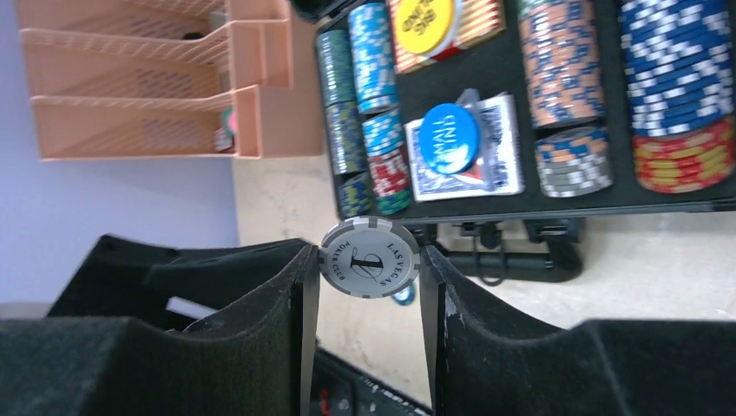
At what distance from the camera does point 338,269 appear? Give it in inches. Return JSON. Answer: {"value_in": 6}
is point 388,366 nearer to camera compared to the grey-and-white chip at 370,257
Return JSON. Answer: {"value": false}
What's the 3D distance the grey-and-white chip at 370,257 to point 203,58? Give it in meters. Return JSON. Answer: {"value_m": 0.61}
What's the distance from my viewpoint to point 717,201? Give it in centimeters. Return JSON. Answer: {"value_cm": 18}
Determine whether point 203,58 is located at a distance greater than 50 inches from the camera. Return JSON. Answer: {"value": false}
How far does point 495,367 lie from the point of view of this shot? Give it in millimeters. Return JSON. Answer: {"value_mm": 49}
